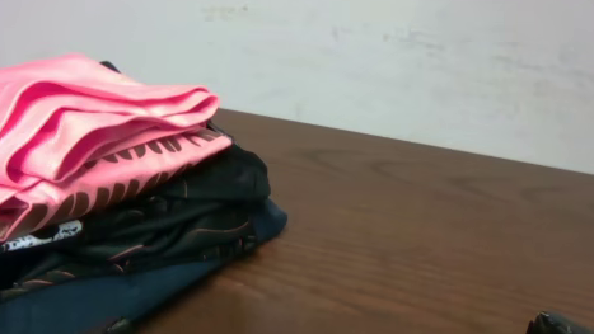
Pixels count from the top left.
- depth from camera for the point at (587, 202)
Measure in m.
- It's roughly 0.518 meters from the lens.
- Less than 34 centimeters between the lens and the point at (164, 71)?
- No
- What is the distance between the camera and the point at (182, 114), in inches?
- The point at (182, 114) sits about 11.8 inches away.
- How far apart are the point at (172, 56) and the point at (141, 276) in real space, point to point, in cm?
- I get 41.8 centimeters.
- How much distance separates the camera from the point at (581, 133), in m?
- The point at (581, 133) sits about 0.563 meters away.
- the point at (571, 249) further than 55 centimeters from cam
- No
